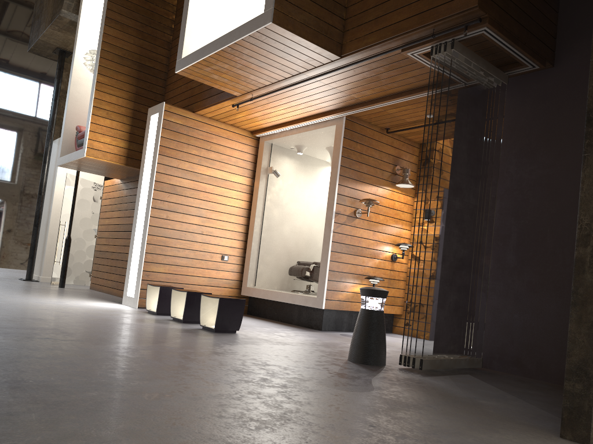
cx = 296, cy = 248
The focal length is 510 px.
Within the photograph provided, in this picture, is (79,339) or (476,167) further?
(476,167)

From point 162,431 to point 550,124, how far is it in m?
4.67

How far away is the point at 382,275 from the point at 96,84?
5.42 metres

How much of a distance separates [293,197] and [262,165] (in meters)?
0.83

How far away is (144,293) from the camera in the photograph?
7.51 metres

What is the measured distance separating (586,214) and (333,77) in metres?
3.82

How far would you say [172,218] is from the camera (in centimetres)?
776

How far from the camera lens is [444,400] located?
3.38 meters

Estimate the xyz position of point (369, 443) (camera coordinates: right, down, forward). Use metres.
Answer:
(0.32, 0.86, 2.26)

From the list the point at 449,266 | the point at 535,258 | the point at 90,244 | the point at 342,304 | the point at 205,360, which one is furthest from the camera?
the point at 90,244

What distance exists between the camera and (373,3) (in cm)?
514

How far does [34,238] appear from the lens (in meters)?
11.0

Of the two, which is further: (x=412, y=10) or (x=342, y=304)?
(x=342, y=304)

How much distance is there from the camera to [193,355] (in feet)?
13.1

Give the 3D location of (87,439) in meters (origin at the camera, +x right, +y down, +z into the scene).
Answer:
(-0.78, 0.72, 1.91)

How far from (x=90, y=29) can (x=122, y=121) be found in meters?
2.40

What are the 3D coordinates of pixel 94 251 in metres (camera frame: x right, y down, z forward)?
(-4.59, 0.08, 11.66)

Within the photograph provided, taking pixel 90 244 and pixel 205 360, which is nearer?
pixel 205 360

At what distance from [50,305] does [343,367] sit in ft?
13.6

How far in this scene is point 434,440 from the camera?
2.42m

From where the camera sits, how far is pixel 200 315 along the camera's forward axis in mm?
5866

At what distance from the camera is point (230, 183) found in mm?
8388

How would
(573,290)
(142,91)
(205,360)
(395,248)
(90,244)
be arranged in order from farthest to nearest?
(90,244)
(142,91)
(395,248)
(205,360)
(573,290)
